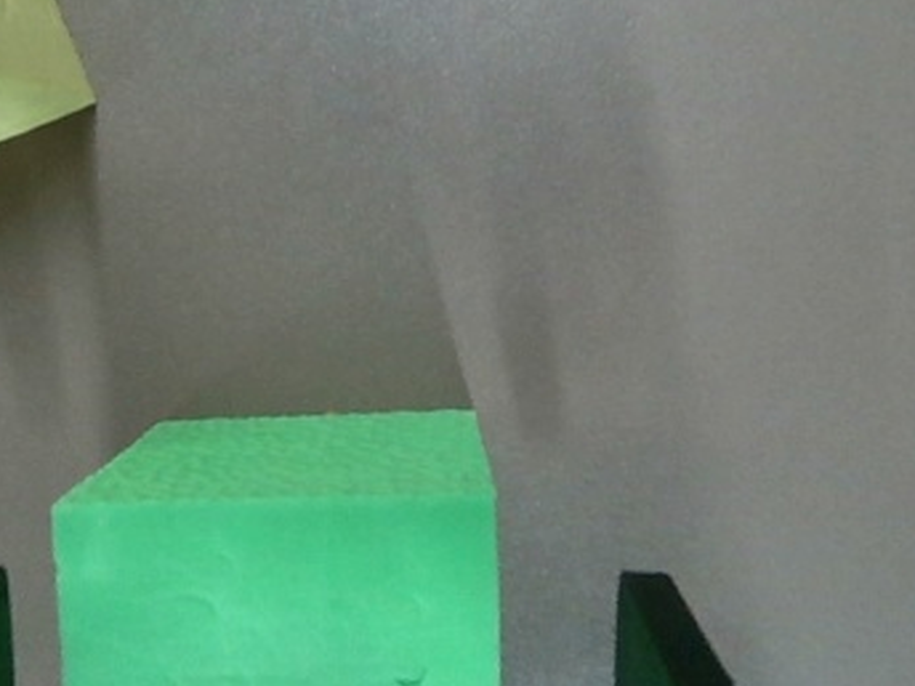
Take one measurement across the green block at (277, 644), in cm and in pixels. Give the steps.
Actual size ≈ 5.8 cm
Edges: (66, 651), (499, 638)
Size in pixels = sqrt((499 - 66)^2 + (651 - 638)^2) = 433 px
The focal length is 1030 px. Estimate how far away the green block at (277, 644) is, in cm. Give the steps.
Distance = focal length * actual size / size in pixels = 1030 * 5.8 / 433 = 13.8 cm
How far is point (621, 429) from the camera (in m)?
0.194
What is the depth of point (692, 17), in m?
0.190
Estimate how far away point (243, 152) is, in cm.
19.4
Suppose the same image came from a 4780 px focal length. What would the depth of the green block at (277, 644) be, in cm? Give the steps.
Distance = focal length * actual size / size in pixels = 4780 * 5.8 / 433 = 64.0 cm
